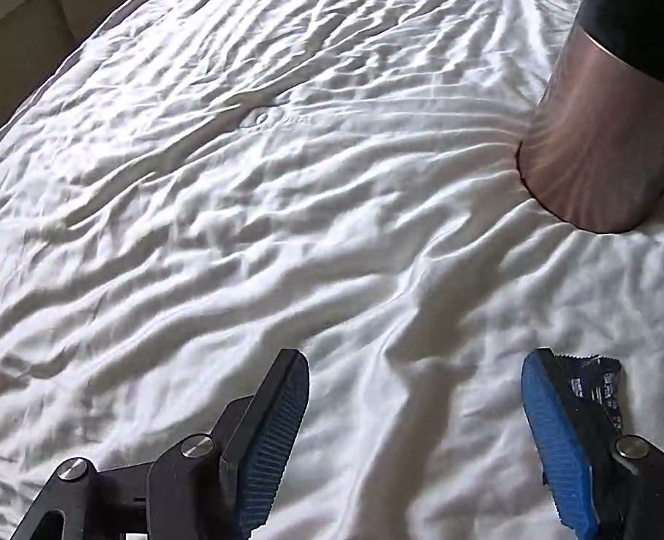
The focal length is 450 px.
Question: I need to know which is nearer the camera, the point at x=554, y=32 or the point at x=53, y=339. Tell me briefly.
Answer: Going with the point at x=53, y=339.

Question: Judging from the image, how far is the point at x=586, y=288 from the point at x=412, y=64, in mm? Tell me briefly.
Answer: They're about 330 millimetres apart.

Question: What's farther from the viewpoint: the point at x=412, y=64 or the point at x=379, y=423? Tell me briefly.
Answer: The point at x=412, y=64 is more distant.

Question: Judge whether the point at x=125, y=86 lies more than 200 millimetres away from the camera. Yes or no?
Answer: yes

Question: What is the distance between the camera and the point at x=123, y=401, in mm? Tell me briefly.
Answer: Somewhere near 293 millimetres.

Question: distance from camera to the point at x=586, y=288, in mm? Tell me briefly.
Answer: About 294 millimetres from the camera.

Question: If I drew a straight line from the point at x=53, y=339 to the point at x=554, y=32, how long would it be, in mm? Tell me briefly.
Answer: roughly 671 millimetres

